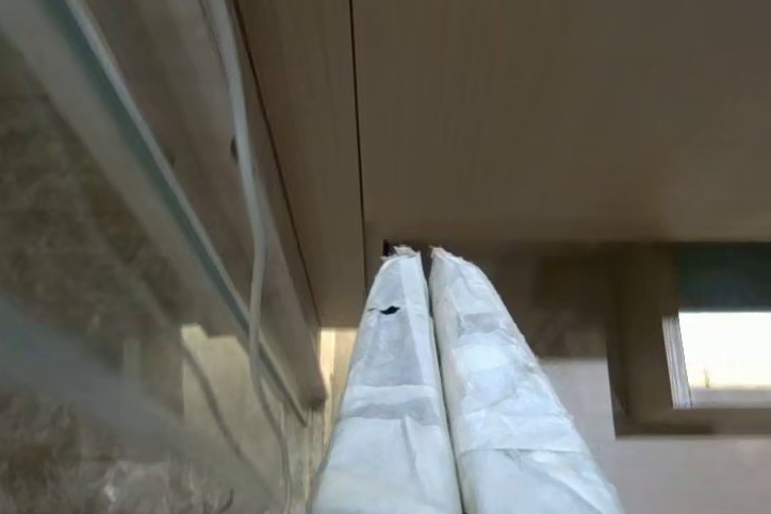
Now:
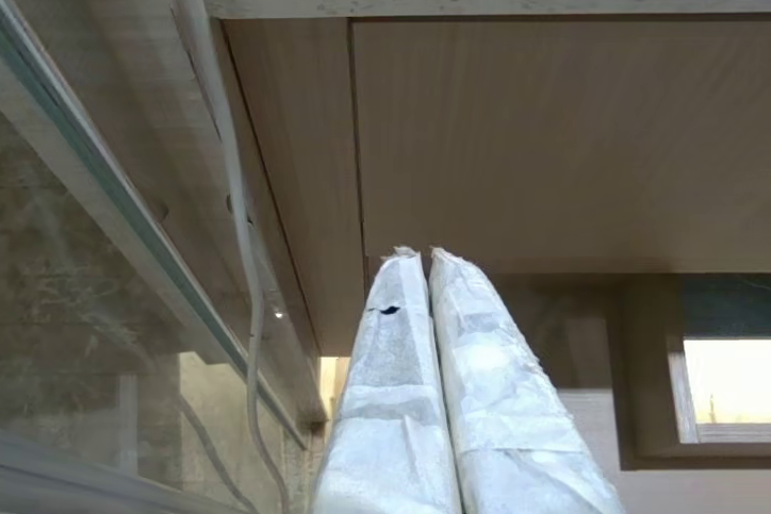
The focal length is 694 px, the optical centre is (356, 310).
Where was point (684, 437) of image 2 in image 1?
[677, 402]
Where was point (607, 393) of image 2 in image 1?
[602, 361]
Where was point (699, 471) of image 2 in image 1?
[692, 439]
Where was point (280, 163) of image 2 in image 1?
[281, 118]
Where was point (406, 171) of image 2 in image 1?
[403, 127]
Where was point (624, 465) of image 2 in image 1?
[619, 433]
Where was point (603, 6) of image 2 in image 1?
out of view
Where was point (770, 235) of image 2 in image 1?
[761, 197]
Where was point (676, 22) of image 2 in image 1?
out of view
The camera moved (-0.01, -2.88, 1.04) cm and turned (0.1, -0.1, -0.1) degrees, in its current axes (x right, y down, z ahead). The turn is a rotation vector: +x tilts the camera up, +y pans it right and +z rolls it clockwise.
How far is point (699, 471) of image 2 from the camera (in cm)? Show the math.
Same point in image 1: (692, 439)
Lens distortion: small
Corrected for the turn = (692, 439) rotated by (-0.1, 0.1, 0.1) degrees = (693, 441)
Disparity in y = 441 − 471 = -30 px
Pixels from centre = 441 − 310 = 131 px
Depth = (focal length × move down − pixels from centre × move ahead) ÷ disparity = (694 × (-2.88) − 131 × 1.04) ÷ (-30) = (-1998.72 − 136.24) ÷ (-30) = -2134.96 ÷ (-30) = 71.2 cm
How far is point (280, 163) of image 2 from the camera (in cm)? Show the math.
Same point in image 1: (281, 118)
Lens distortion: small
Corrected for the turn = (281, 118) rotated by (-0.1, 0.1, 0.1) degrees = (283, 119)
Disparity in y = 119 − 163 = -44 px
Pixels from centre = 119 − 310 = -191 px
Depth = (focal length × move down − pixels from centre × move ahead) ÷ disparity = (694 × (-2.88) − (-191) × 1.04) ÷ (-44) = (-1998.72 − (-198.64)) ÷ (-44) = -1800.08 ÷ (-44) = 40.9 cm
